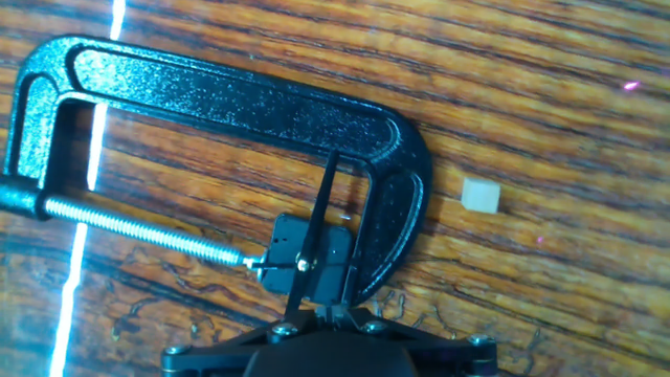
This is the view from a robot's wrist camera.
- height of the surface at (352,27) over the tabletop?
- Its height is 0 cm.
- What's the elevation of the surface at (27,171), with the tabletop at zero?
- It's 2 cm up.
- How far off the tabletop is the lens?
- It's 33 cm up.
